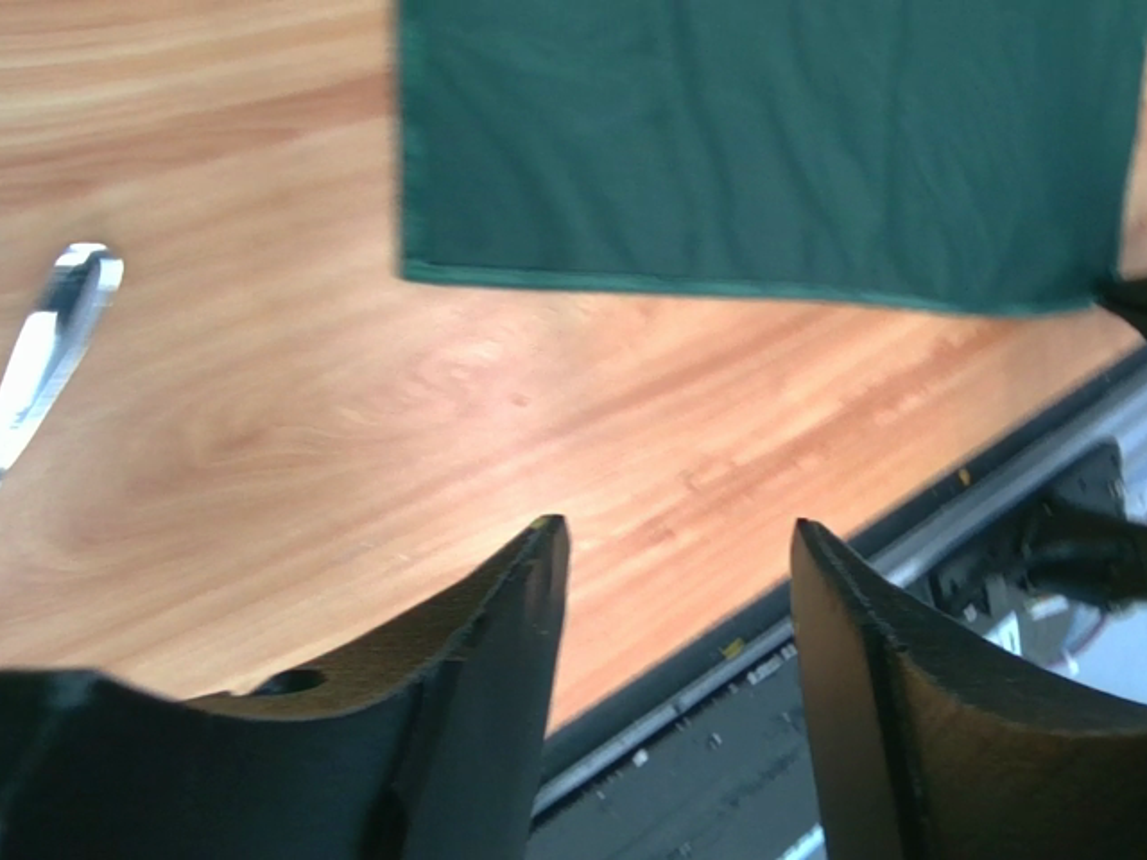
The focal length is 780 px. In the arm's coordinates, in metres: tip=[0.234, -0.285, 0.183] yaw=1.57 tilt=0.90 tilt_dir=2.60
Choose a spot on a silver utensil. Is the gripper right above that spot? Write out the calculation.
Silver utensil: at (86, 269)
Where the gripper would land: (430, 427)
Gap right in the picture ≈ -0.101 m
Gap up in the picture ≈ 0.054 m
Picture right, in the arm's axes = (cos(yaw), sin(yaw)) = (cos(1.57), sin(1.57)) = (0.001, 1.000)
Picture up, in the arm's axes = (-sin(yaw), cos(yaw)) = (-1.000, 0.001)
Move = gap right × picture right + gap up × picture up = -0.101 × (0.001, 1.000) + 0.054 × (-1.000, 0.001) = (-0.054, -0.101) m
New position = tip + move = (0.234, -0.285) + (-0.054, -0.101) = (0.180, -0.386) m
Length of the move = √((-0.054)² + (-0.101)²) = 0.115 m
Lined up (within 0.02 m)? 0.115 ≥ 0.02, so no
